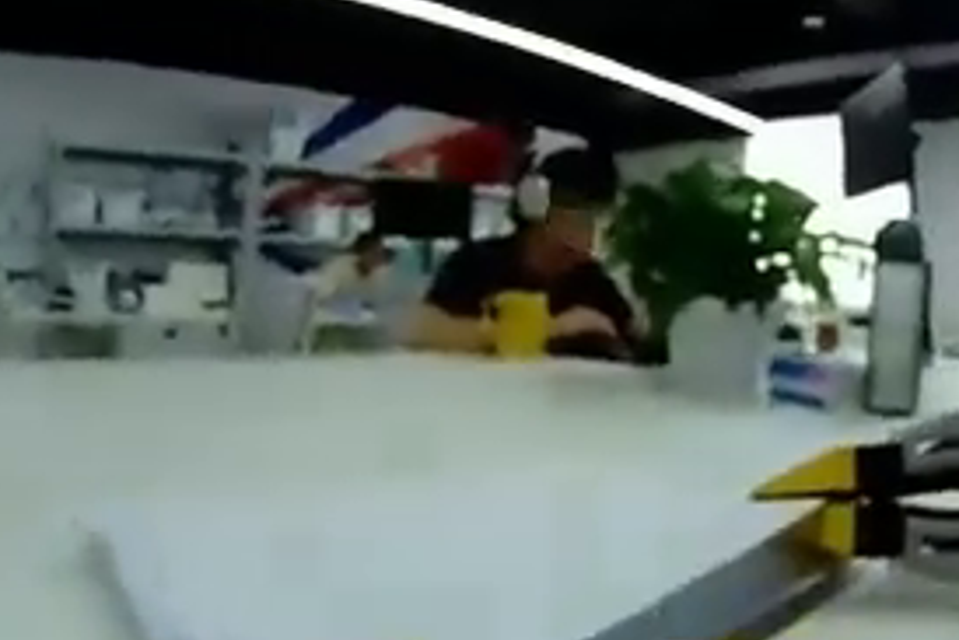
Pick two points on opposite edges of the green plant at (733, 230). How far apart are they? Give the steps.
True span: about 18.2 cm
Edge pixels: (723, 168), (746, 306)
Apparent span = sqrt((746 - 723)^2 + (306 - 168)^2) = 140 px
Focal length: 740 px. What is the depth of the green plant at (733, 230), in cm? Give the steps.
Depth = focal length * true span / apparent span = 740 * 18.2 / 140 = 96.2 cm
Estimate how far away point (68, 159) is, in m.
4.269
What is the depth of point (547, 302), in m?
1.487
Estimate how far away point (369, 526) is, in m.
0.325
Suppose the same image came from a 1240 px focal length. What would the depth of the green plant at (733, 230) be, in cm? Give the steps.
Depth = focal length * true span / apparent span = 1240 * 18.2 / 140 = 161.2 cm
